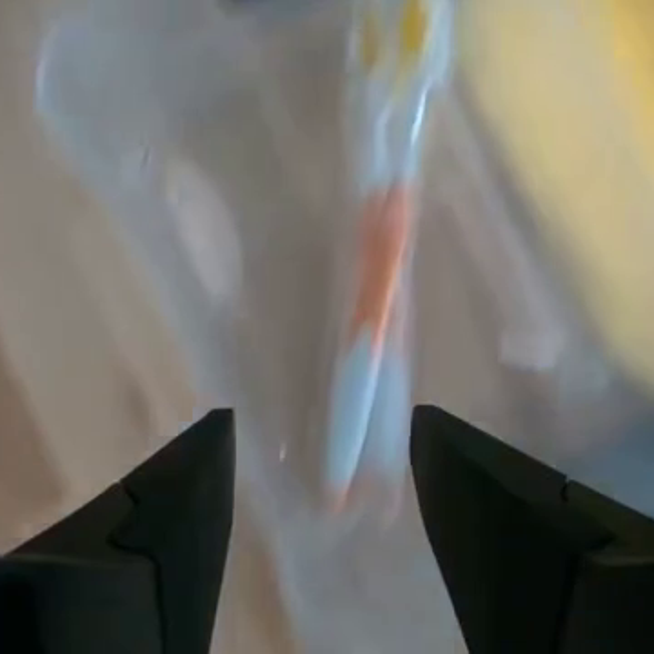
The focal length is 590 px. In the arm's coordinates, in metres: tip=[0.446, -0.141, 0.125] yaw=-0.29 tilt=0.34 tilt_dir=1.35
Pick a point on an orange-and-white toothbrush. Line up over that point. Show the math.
Orange-and-white toothbrush: at (371, 346)
Going straight down, the gripper lands at: (310, 366)
Gap right in the image ~ 0.024 m
Gap up in the image ~ 0.008 m
Image right, in the arm's axes = (cos(yaw), sin(yaw)) = (cos(-0.29), sin(-0.29)) = (0.958, -0.286)
Image up, in the arm's axes = (-sin(yaw), cos(yaw)) = (0.286, 0.958)
Move = gap right * image right + gap up * image up = 0.024 * (0.958, -0.286) + 0.008 * (0.286, 0.958) = (0.025, 0.001) m
Target = tip + move = (0.446, -0.141) + (0.025, 0.001) = (0.471, -0.140) m
Distance to move = sqrt(0.025**2 + 0.001**2) = 0.025 m
Lined up before the move (within 0.02 m)? 0.025 >= 0.02, so no
